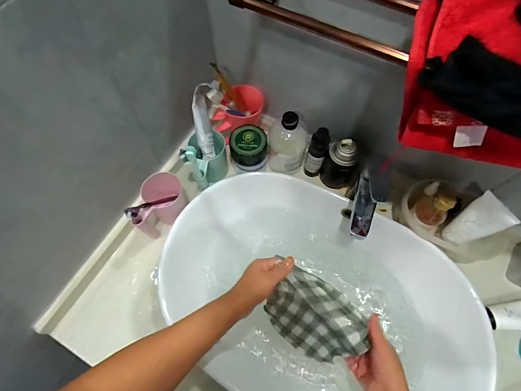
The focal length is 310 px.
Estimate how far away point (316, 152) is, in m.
0.62
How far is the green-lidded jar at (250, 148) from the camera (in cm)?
63.9
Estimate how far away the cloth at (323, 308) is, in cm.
51.7
